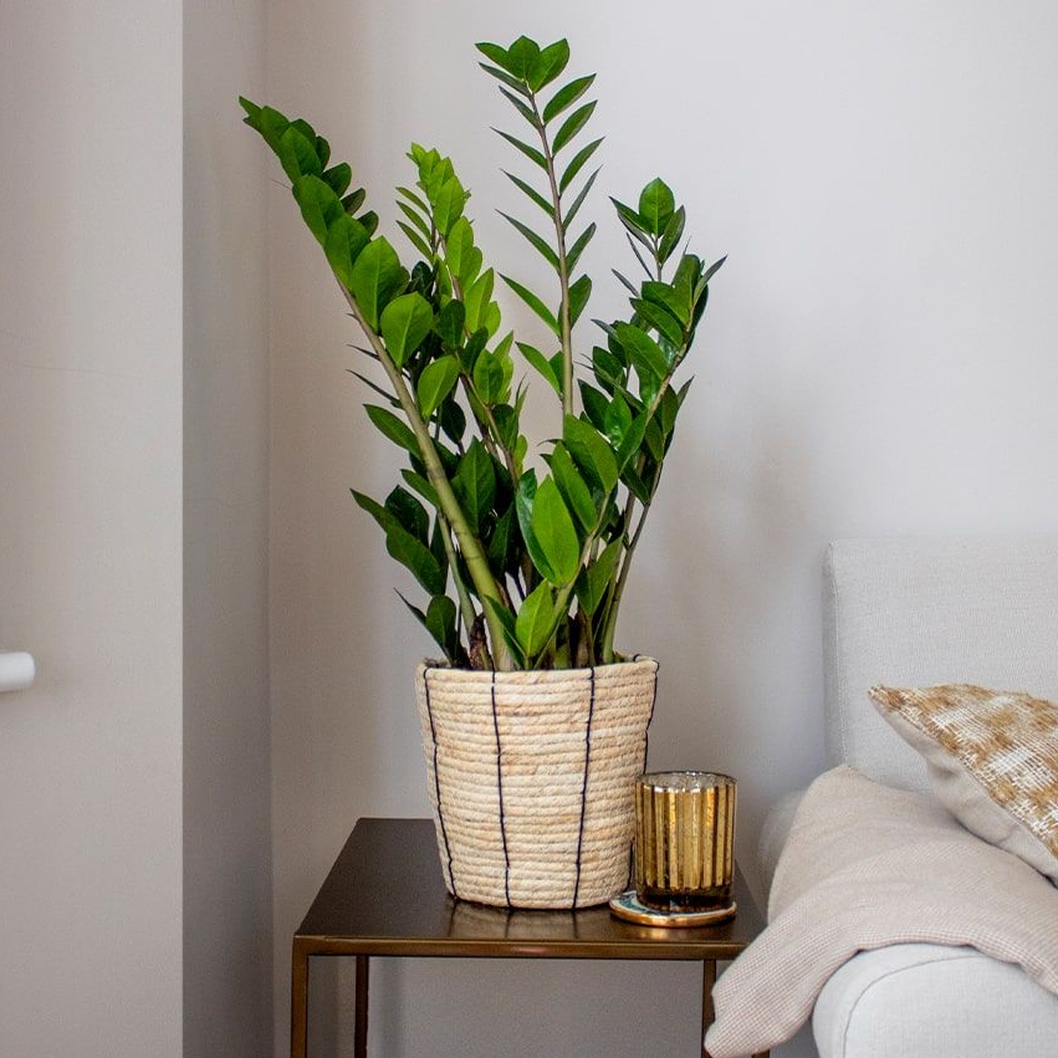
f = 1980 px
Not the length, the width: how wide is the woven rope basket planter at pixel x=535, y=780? about 0.19 m
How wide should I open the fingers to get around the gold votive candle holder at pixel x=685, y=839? about 0.08 m
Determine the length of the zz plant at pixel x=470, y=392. about 0.52 m
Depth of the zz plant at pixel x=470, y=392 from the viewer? about 1.64 m
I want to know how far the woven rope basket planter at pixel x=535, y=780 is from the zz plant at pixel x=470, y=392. about 0.32 m
